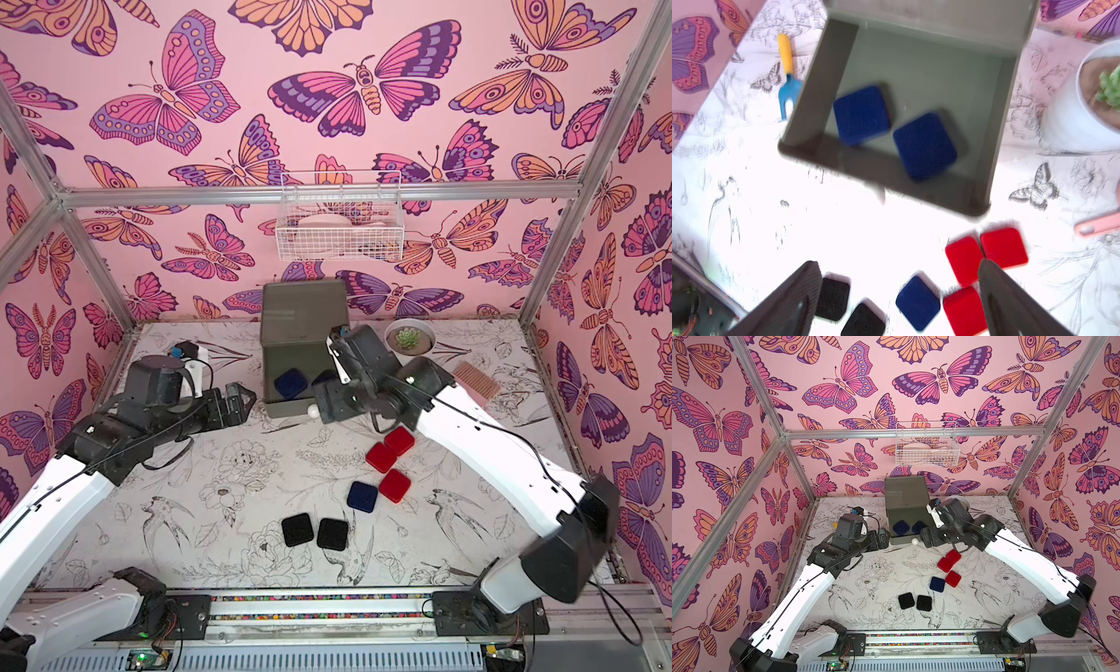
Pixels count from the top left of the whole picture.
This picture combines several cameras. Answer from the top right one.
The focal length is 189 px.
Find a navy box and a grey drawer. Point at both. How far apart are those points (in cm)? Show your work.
Navy box: at (918, 303), depth ≈ 30.0 cm
Grey drawer: at (815, 82), depth ≈ 20.6 cm
Difference across the image ≈ 31.4 cm
Depth difference = 30.0 − 20.6 = 9.4 cm
Distance = √(difference across the image² + depth difference²) = √(31.4² + 9.4²) = 32.8 cm
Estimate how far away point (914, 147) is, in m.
0.198
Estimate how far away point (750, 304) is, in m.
0.353
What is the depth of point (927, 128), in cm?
20.0
